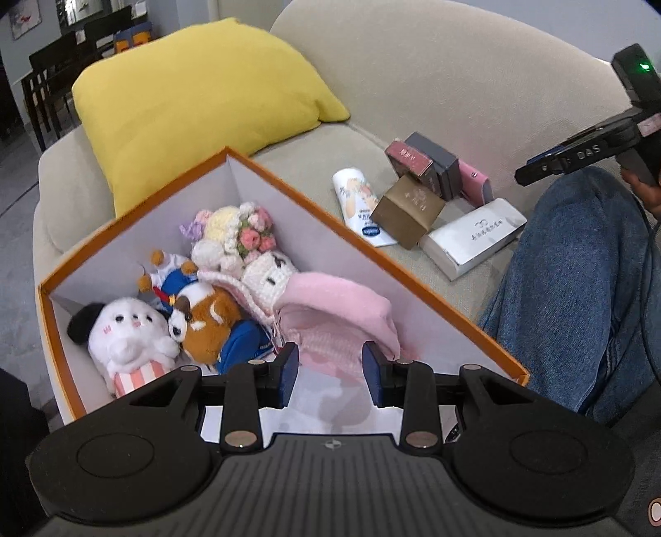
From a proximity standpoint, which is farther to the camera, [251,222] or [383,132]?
[383,132]

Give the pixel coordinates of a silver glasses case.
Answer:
(475,238)

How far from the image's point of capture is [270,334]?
24.6 centimetres

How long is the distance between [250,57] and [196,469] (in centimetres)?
49.7

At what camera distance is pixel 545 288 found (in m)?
0.216

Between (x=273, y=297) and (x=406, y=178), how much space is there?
0.179 meters

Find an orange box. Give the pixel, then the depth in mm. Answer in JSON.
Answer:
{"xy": [413, 285], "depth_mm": 182}

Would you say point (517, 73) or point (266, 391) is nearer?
point (266, 391)

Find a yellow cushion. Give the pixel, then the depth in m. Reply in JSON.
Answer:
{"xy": [198, 103], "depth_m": 0.337}

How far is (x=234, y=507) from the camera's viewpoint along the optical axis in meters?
0.040

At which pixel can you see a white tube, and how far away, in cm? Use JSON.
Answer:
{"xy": [355, 203], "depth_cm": 32.3}

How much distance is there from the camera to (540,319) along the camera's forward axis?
0.691 feet

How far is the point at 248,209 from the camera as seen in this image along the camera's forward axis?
0.242 metres

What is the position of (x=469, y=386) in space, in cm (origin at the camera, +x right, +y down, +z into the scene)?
(4.1, 3.3, 8.0)

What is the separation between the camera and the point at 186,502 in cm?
3.9

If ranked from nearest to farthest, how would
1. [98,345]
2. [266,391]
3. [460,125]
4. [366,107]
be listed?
[266,391]
[98,345]
[460,125]
[366,107]

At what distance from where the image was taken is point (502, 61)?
0.275 metres

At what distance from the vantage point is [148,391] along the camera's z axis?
0.242 feet

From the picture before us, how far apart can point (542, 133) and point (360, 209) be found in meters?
0.249

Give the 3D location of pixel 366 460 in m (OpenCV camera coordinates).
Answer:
(0.007, 0.037, 0.054)

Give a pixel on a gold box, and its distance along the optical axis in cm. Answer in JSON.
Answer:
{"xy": [407, 213], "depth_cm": 28.0}

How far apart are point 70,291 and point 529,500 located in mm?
294
